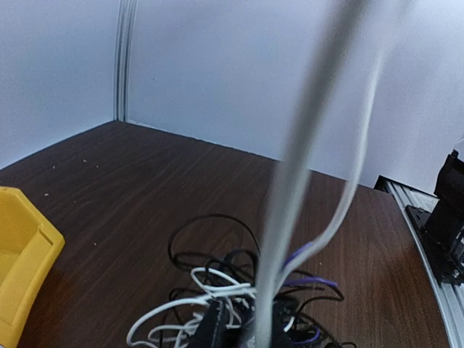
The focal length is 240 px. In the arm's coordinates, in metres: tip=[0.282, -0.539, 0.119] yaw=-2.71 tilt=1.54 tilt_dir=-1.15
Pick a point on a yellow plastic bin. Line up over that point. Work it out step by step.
Yellow plastic bin: pixel (31, 243)
Spot straight below the gripper: below the image
Error right in the image ≈ -0.171 m
Error up in the image ≈ 0.051 m
Image right, in the arm's axes = (cos(yaw), sin(yaw)) = (cos(-2.71), sin(-2.71)) = (-0.908, -0.418)
Image up, in the arm's axes = (-sin(yaw), cos(yaw)) = (0.418, -0.908)
Move = error right × image right + error up × image up = -0.171 × (-0.908, -0.418) + 0.051 × (0.418, -0.908) = (0.177, 0.025) m
Target = tip + move = (0.282, -0.539) + (0.177, 0.025) = (0.459, -0.514) m
Distance to move = √(0.177² + 0.025²) = 0.179 m
Lined up already (within 0.02 m)? 0.179 ≥ 0.02, so no
